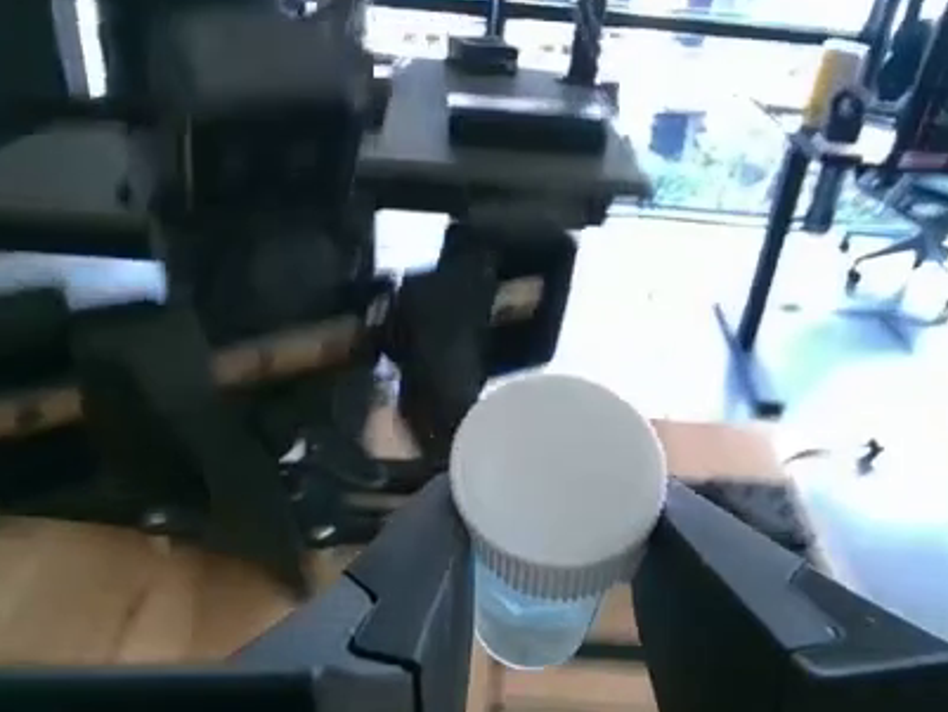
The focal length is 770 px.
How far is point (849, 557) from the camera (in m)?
1.771
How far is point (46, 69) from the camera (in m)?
2.516
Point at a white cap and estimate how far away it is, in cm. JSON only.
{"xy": [556, 514], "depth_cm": 8.8}
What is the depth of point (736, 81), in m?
3.309
